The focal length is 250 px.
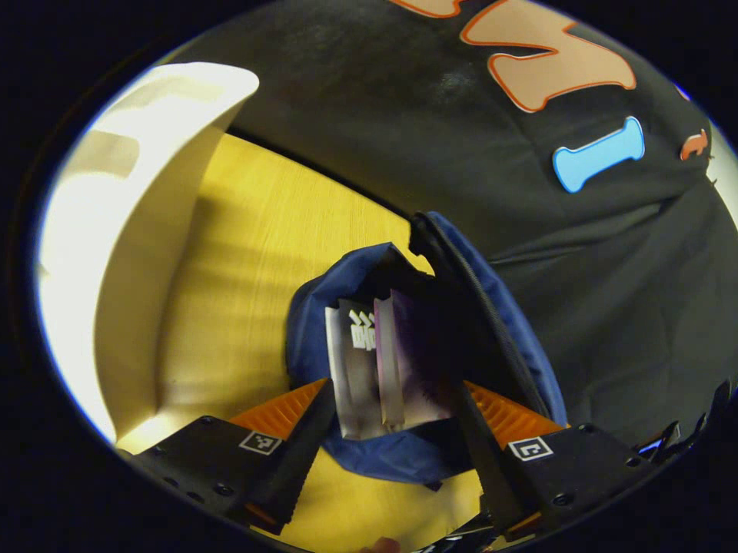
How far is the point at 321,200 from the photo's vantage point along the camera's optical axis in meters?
0.395

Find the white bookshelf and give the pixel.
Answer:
[140,207]

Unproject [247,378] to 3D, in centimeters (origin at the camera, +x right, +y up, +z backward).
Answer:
(-13.0, -11.7, -21.3)

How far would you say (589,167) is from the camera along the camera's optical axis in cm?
30.2

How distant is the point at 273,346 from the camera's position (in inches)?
9.73

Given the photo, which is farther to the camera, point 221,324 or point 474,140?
point 474,140

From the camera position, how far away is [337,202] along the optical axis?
1.371 ft

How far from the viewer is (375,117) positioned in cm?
28.1

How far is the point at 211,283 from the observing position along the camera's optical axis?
229 mm

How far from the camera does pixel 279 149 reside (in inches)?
13.37

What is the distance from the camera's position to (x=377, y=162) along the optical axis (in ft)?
1.222

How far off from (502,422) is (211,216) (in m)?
0.350

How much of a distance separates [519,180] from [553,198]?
121 millimetres

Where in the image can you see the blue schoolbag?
(309, 330)

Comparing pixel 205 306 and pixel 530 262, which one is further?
pixel 530 262

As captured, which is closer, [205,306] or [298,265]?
[205,306]

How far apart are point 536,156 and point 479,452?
0.487 metres

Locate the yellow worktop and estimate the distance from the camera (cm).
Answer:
(248, 253), 27.5 cm

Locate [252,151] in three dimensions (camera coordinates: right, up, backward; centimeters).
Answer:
(-19.8, 22.8, -32.1)

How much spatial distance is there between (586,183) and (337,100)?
53.0 cm
